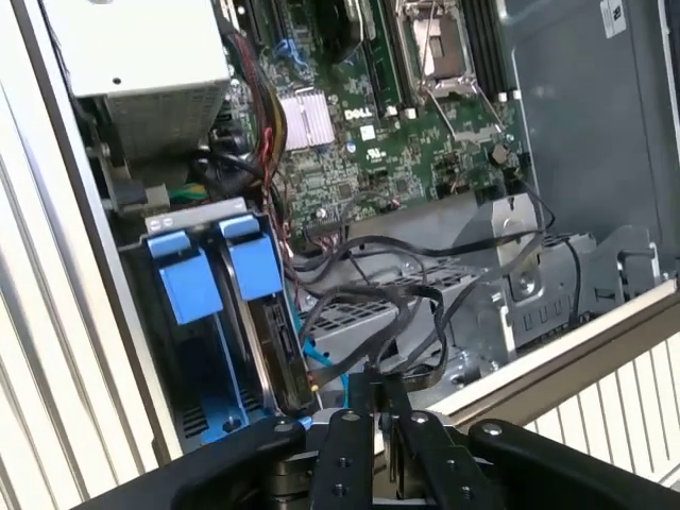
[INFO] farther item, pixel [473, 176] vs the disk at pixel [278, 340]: pixel [473, 176]
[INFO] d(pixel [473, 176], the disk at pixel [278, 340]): 0.300 metres
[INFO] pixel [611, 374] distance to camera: 0.296 metres
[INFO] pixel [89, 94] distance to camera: 0.161 metres
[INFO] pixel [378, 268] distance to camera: 0.393 metres
